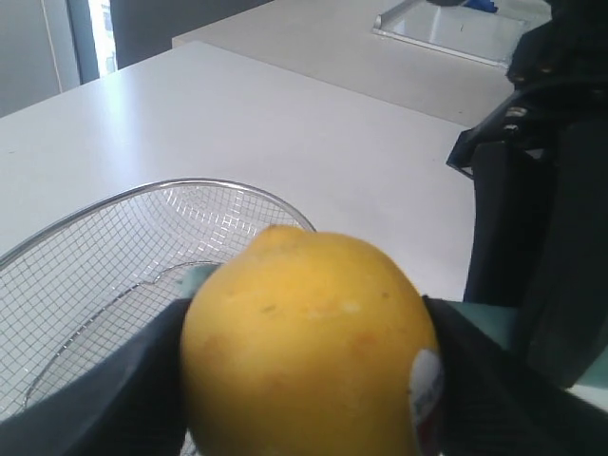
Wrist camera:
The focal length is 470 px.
Q1. Please estimate how far point x=60, y=105 lies from point x=210, y=118. Answer in centimeters. No need to be exact.
A1. 19 cm.

Q2. The yellow lemon at pixel x=310, y=343 is how far from the camera? Answer in centimeters. No need to be exact.
A2. 8 cm.

